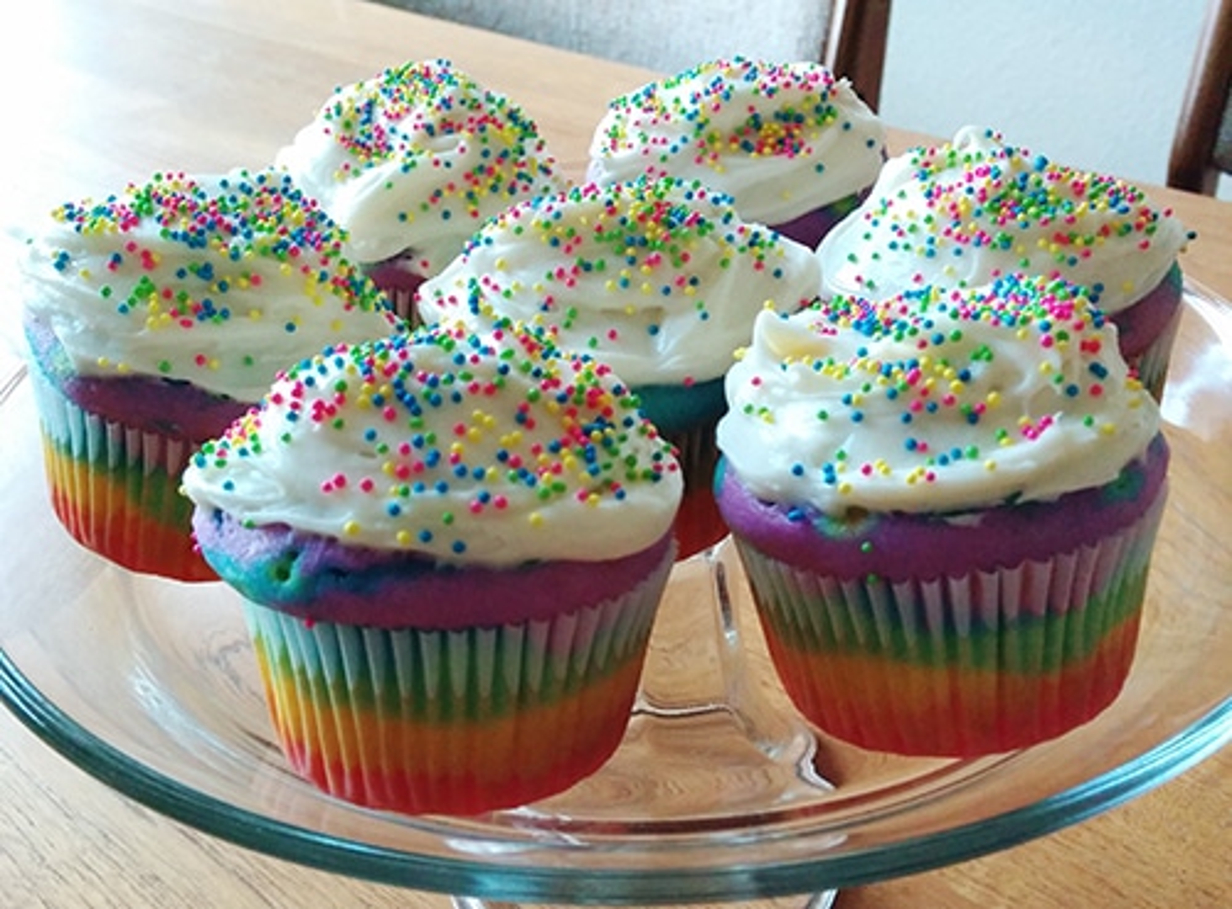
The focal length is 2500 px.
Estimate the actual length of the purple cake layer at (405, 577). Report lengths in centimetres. Best guess, 6.9 centimeters.
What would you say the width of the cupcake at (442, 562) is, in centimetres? I'd estimate 7.3 centimeters.
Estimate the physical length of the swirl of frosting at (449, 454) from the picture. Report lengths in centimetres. Estimated 7.0 centimeters.
